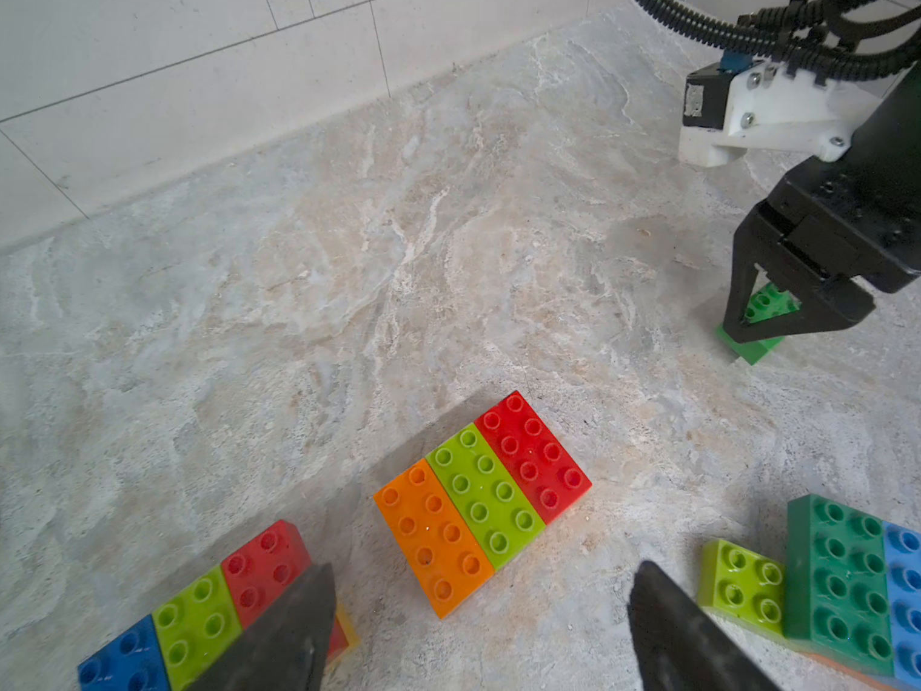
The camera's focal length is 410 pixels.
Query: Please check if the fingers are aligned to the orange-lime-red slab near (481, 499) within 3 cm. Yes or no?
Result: no
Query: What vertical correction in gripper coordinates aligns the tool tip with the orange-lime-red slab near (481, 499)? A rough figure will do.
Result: Shift 7 cm down.
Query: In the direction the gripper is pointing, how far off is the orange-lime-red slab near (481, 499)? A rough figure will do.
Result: Estimated 9 cm.
